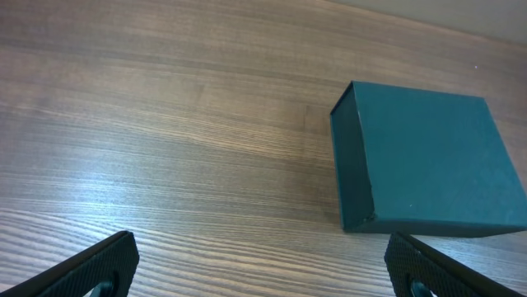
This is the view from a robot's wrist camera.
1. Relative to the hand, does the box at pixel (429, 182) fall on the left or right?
right
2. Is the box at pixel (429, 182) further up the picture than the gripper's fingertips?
yes
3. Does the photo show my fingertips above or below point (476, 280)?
above
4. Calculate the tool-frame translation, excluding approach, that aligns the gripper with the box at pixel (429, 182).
right by 7.4in, down by 3.7in
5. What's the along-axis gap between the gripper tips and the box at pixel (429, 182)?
7.2in
